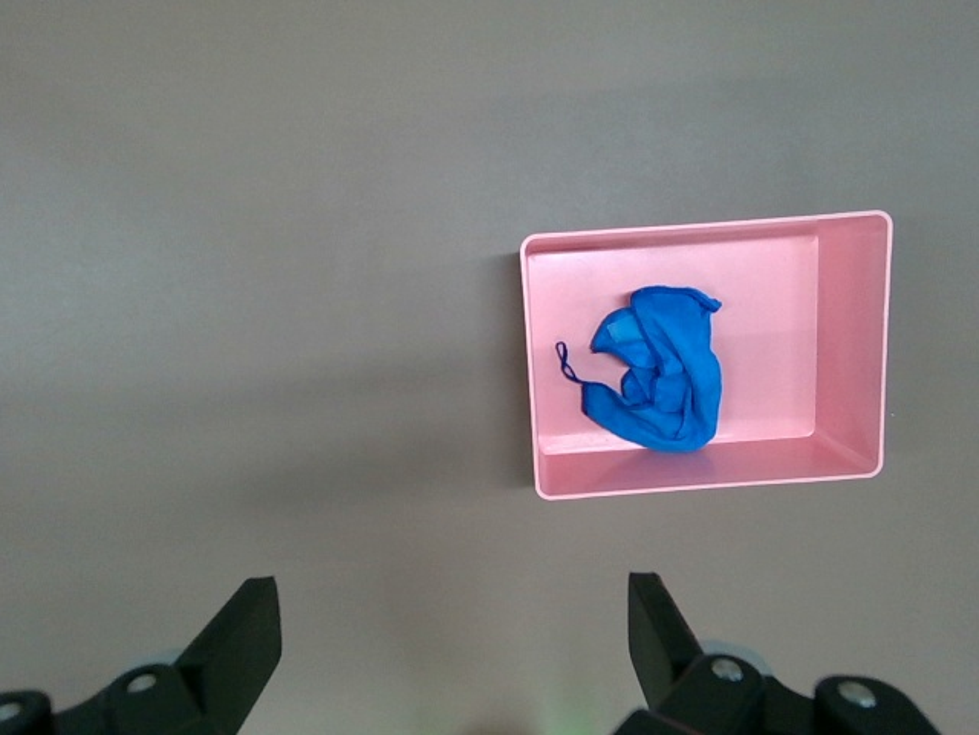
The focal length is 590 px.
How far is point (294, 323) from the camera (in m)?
0.627
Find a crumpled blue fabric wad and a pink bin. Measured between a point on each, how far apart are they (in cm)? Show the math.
Crumpled blue fabric wad: pixel (663, 371), depth ≈ 60.3 cm
Pink bin: pixel (834, 354), depth ≈ 59.5 cm
Gap across the image ≈ 17.3 cm
Depth gap = 60.3 - 59.5 = 0.8 cm
Straight-line distance = sqrt(gap across the image^2 + depth gap^2) = sqrt(17.3^2 + 0.8^2) = 17.3 cm
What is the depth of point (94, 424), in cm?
64.9
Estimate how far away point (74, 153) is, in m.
0.600
